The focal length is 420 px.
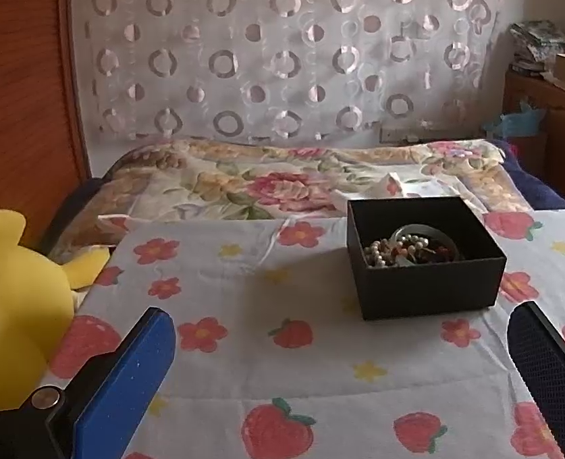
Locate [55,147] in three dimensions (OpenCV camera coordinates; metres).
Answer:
(-0.683, -0.223, 1.087)

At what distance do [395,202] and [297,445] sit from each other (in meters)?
0.271

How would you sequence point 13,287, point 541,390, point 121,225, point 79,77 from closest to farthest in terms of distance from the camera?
point 541,390, point 13,287, point 121,225, point 79,77

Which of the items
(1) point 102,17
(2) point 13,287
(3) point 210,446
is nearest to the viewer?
(3) point 210,446

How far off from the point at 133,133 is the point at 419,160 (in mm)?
1545

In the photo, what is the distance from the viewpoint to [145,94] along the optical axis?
205.6cm

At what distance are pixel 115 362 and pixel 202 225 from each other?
42.7 cm

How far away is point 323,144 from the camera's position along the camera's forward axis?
2222mm

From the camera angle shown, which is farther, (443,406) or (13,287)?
(13,287)

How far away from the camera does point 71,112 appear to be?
1.161m

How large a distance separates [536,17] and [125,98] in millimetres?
2383

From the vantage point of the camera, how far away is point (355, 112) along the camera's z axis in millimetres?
2135

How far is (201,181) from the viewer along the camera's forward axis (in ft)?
4.075

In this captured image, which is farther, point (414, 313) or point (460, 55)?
point (460, 55)

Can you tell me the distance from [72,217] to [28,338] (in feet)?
1.933

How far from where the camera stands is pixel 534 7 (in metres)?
1.810

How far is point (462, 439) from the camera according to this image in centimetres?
23.7

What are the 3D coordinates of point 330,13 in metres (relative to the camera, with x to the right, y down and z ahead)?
(0.217, -1.079, 1.876)

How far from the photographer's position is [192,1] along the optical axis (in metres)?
1.826

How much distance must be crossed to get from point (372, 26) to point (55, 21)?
153.6 cm

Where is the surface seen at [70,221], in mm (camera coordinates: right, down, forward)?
(-578, -11, 1025)

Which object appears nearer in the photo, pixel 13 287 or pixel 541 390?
pixel 541 390

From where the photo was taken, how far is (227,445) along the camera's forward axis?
25.1 centimetres
